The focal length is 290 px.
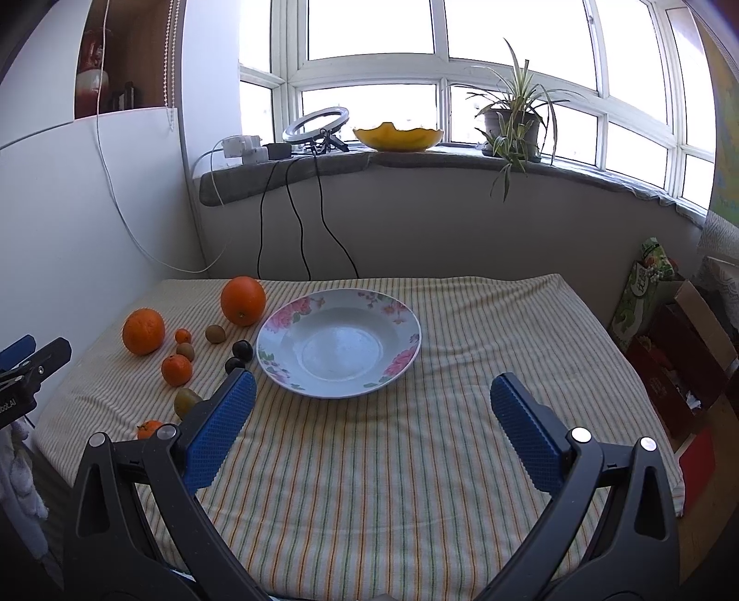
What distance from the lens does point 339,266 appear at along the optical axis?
0.625 m

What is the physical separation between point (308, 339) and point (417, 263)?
1.152 ft

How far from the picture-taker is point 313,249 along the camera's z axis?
597mm

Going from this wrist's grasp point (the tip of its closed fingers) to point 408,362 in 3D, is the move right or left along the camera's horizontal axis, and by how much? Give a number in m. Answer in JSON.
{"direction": "right", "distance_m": 0.033}

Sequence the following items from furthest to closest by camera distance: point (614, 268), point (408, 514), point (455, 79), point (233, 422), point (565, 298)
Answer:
point (455, 79), point (614, 268), point (565, 298), point (408, 514), point (233, 422)

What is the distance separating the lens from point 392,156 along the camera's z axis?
0.499 meters

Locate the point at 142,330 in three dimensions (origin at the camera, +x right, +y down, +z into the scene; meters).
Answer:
(-0.303, 0.050, 0.286)

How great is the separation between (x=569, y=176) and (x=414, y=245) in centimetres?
38.5

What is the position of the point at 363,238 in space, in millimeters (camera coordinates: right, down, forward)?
(-14, -112, 588)

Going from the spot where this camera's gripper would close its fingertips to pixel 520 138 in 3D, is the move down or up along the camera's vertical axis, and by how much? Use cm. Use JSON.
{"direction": "up", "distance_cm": 29.2}

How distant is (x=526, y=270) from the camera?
1.915 feet

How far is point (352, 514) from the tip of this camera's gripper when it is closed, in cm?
12.4

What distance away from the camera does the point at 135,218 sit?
412mm

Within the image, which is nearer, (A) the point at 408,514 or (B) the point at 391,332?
(A) the point at 408,514

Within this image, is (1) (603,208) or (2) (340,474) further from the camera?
(1) (603,208)

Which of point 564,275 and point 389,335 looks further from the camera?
point 564,275

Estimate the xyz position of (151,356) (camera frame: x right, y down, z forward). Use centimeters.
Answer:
(-30.3, 8.9, 30.0)

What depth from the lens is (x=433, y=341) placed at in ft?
1.055

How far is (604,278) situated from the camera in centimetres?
56.5

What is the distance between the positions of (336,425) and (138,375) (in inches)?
10.73

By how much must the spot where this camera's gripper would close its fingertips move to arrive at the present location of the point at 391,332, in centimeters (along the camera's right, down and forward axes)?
(2.2, 0.8, 18.6)

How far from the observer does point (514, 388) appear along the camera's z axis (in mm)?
86

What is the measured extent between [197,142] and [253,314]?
543 millimetres

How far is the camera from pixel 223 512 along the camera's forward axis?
146 millimetres

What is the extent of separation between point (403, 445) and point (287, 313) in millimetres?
205

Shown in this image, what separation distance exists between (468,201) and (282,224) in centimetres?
38.6

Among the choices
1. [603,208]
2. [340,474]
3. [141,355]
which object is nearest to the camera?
[340,474]
